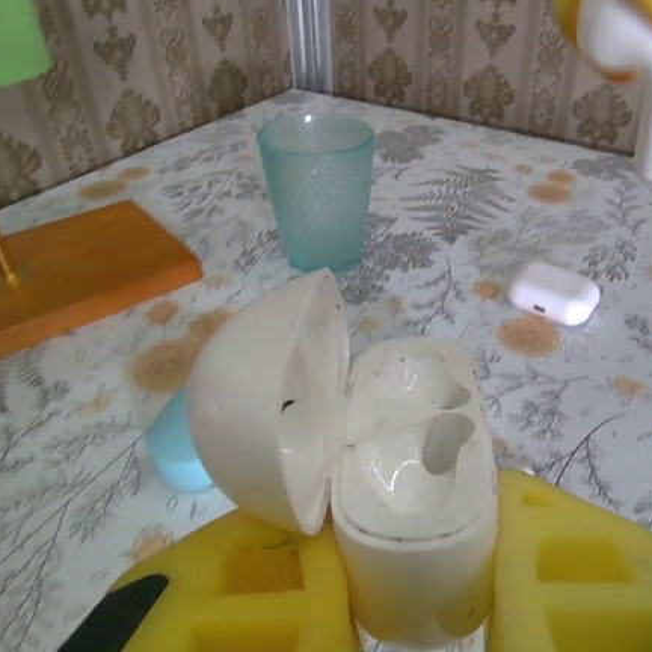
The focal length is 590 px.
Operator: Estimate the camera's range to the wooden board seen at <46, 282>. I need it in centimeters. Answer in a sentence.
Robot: The wooden board seen at <46, 282> is at a depth of 38.3 cm.
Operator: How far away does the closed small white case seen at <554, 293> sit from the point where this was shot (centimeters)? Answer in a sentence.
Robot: The closed small white case seen at <554, 293> is at a depth of 38.6 cm.
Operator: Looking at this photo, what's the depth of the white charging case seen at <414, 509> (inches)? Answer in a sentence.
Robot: The white charging case seen at <414, 509> appears at a camera distance of 2.6 in.
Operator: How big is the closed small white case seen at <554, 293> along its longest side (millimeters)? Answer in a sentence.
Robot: Tip to tip, the closed small white case seen at <554, 293> measures about 56 mm.
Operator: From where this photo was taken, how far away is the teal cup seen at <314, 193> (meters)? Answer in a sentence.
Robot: The estimated depth of the teal cup seen at <314, 193> from the camera is 0.378 m.
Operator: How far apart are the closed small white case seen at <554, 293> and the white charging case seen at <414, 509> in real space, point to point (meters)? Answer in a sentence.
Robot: The direct distance between the closed small white case seen at <554, 293> and the white charging case seen at <414, 509> works out to 0.334 m.
